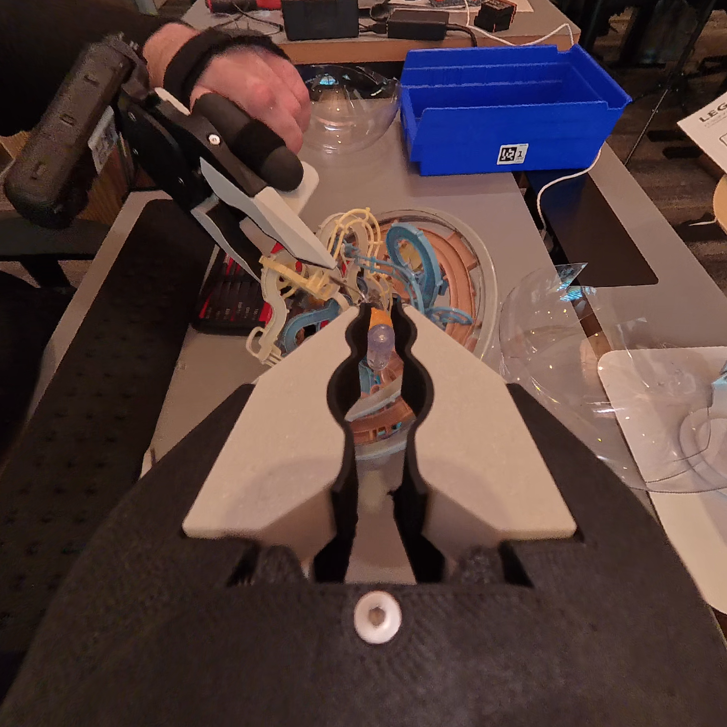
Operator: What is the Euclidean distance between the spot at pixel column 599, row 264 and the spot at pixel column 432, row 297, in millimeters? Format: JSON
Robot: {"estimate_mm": 351}
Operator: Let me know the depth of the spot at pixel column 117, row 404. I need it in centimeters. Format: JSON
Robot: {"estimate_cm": 37.2}
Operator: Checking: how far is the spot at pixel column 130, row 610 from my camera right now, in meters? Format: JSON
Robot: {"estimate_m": 0.057}
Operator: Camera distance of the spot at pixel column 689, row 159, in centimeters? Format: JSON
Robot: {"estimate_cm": 193.4}
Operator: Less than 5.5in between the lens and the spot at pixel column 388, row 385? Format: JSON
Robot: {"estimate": false}
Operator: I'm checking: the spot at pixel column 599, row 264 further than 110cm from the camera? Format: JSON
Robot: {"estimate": false}
